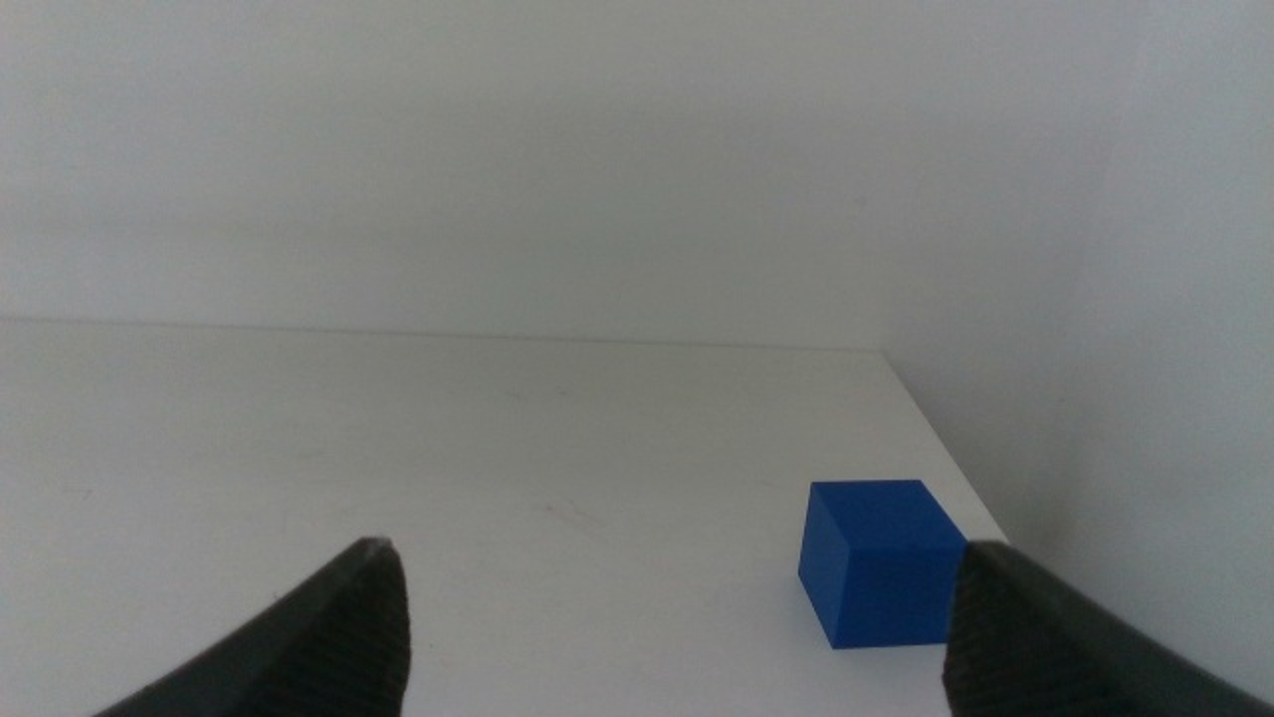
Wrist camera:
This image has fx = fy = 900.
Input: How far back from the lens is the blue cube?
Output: Around 0.356 m
